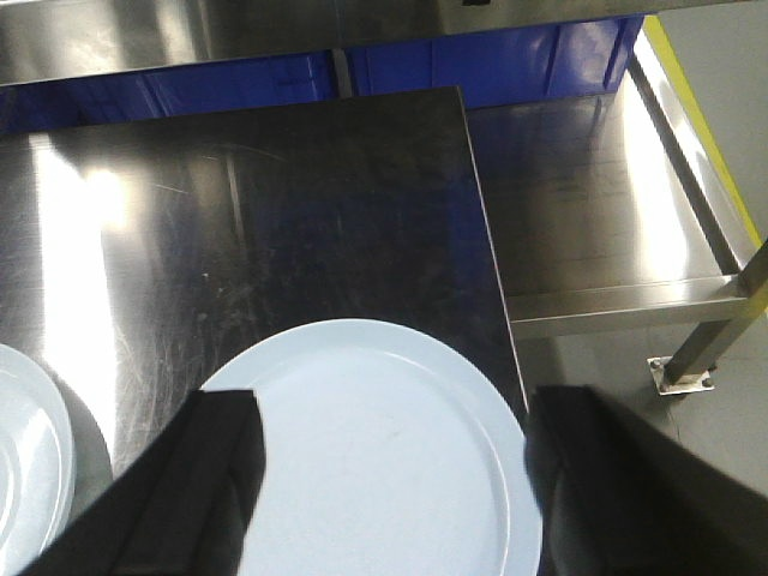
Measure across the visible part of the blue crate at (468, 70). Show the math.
Actual size: about 43.4 cm
Endpoints: (354, 83), (631, 53)
Size in pixels = sqrt((631 - 354)^2 + (83 - 53)^2) = 279 px
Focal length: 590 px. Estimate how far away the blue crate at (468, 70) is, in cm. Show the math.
Distance from the camera = focal length * actual size / size in pixels = 590 * 43.4 / 279 = 91.8 cm
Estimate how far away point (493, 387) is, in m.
0.320
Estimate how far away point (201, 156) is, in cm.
43.9
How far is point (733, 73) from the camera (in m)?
1.479
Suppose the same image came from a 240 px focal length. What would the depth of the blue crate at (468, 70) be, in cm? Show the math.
Distance from the camera = focal length * actual size / size in pixels = 240 * 43.4 / 279 = 37.3 cm
